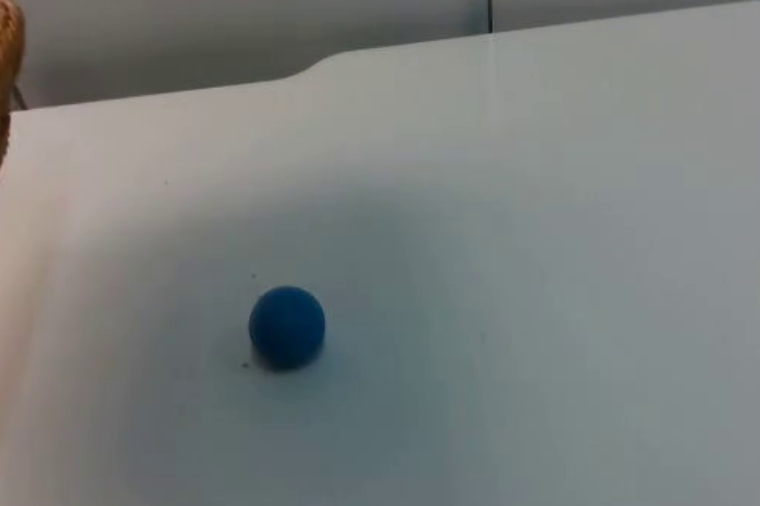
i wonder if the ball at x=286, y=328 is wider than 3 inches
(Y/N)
N
